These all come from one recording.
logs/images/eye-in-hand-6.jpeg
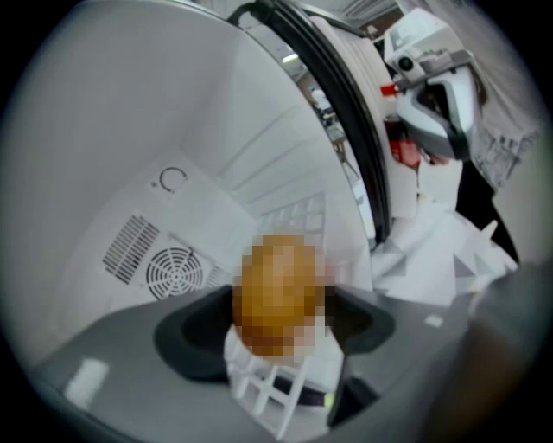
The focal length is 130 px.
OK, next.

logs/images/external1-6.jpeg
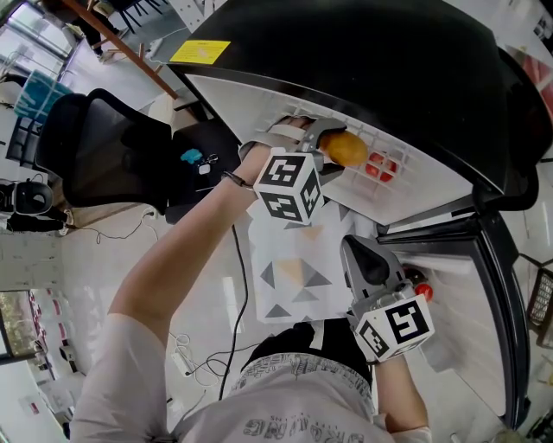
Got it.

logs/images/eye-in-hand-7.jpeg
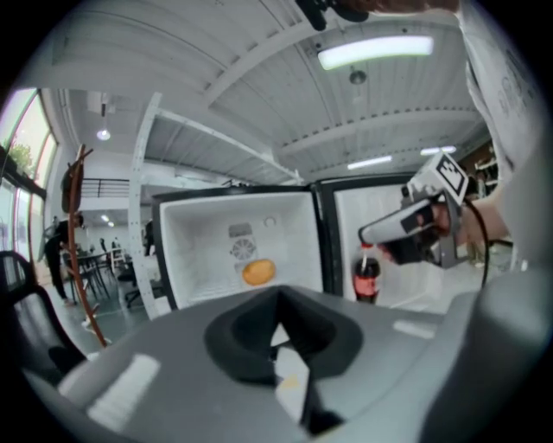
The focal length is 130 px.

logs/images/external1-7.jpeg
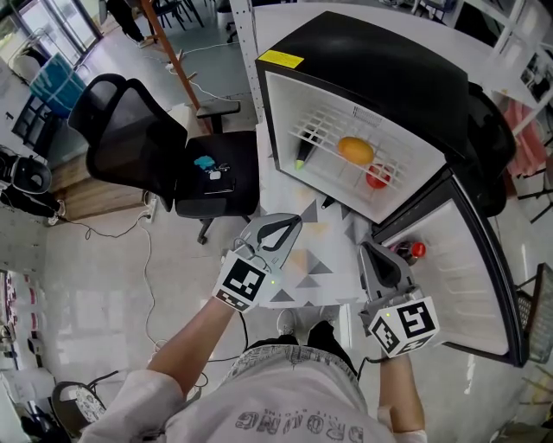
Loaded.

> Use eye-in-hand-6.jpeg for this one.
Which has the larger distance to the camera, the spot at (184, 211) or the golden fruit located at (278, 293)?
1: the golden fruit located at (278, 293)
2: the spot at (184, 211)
2
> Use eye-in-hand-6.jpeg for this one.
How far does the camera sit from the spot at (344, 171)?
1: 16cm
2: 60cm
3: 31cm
1
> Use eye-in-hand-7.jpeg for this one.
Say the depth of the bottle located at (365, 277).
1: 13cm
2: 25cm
2
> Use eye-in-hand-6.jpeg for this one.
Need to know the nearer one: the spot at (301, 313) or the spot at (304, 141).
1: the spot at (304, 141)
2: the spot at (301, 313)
2
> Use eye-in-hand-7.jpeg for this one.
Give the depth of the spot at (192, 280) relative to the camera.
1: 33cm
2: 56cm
1
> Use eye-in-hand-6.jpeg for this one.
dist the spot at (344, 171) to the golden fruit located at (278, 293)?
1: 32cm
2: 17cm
2
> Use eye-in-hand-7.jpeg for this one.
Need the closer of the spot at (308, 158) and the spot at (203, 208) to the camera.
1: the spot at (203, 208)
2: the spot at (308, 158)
1
